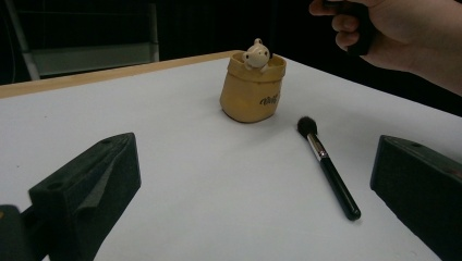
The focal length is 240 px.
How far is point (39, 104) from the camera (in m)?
0.30
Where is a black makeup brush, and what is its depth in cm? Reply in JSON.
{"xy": [306, 127], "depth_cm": 30.5}
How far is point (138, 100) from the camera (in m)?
0.34
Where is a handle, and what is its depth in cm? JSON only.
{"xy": [350, 208], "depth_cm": 20.8}
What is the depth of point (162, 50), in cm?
179.1
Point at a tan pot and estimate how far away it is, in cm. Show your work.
Pixel: (251, 92)
Edges: (224, 81), (279, 92)
Size in pixels = sqrt((279 - 224)^2 + (92 - 81)^2) = 56 px
Real size ≈ 7.4 cm
Distance from the camera = focal length * real size / size in pixels = 240 * 7.4 / 56 = 31.7 cm
